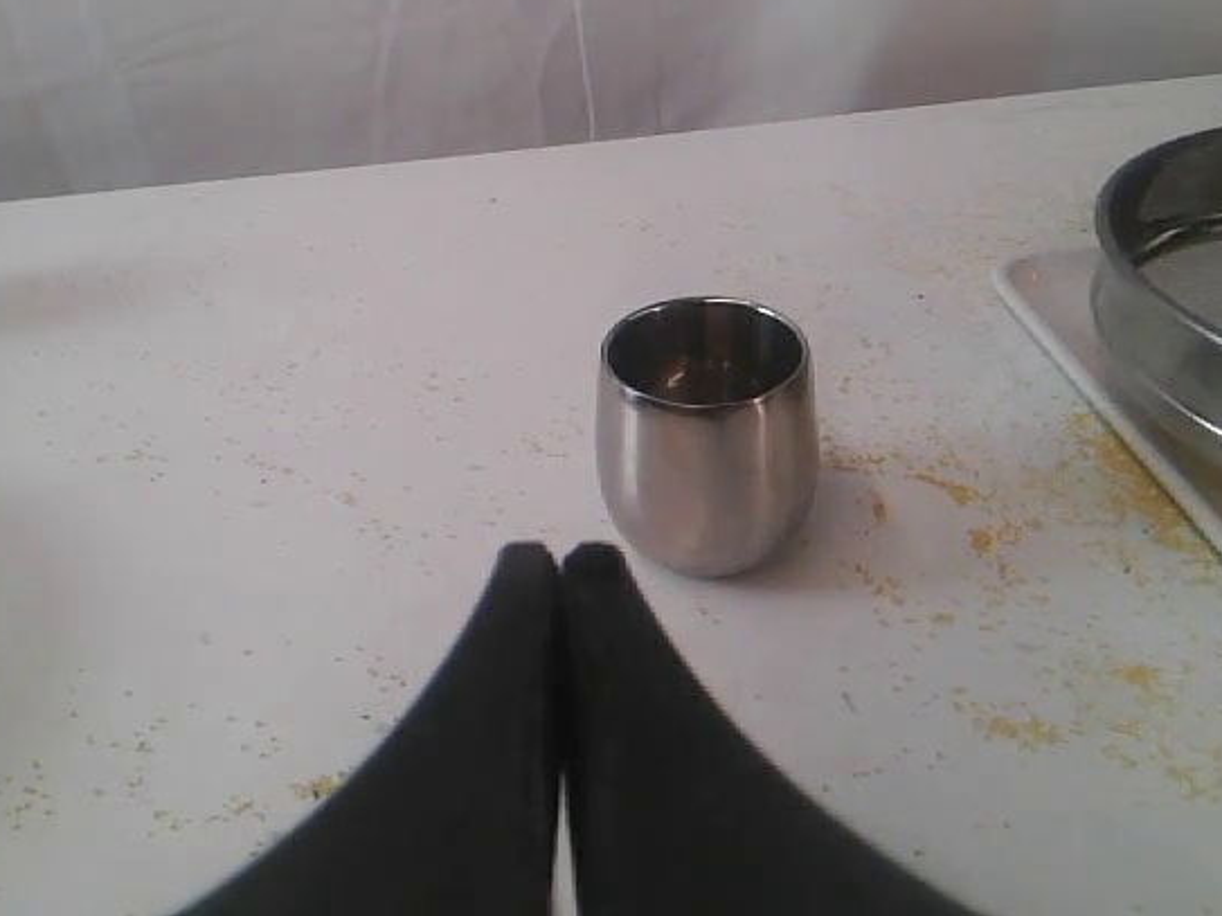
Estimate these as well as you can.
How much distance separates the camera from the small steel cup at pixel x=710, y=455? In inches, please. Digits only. 13.2
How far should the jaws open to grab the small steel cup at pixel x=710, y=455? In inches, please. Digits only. 2.7
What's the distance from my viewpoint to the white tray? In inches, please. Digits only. 20.4
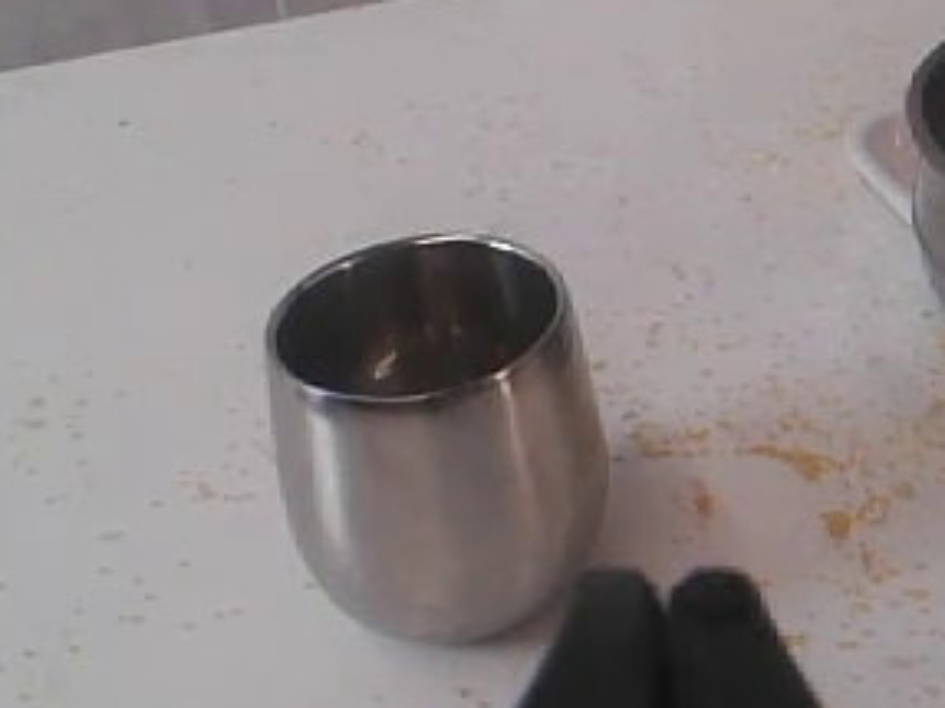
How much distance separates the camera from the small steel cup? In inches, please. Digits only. 13.1
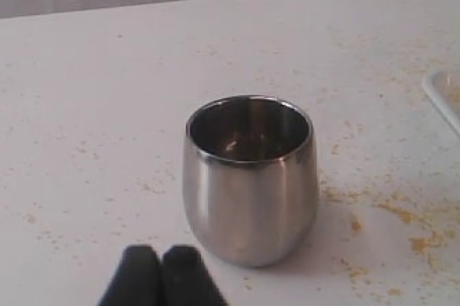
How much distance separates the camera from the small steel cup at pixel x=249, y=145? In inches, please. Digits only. 15.4
